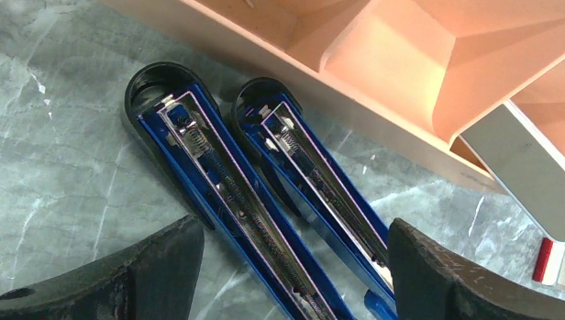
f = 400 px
Camera-to-pixel [443, 103] range in centimetres? Roughly is fine.
19 centimeters

Judging from the image, how far is pixel [443, 103] from pixel [230, 229] in centimetres? Roughly is fine.
12 centimeters

Is it the case that pixel [246, 171] is closer to the camera than pixel [451, 11]? Reply YES or NO.
YES

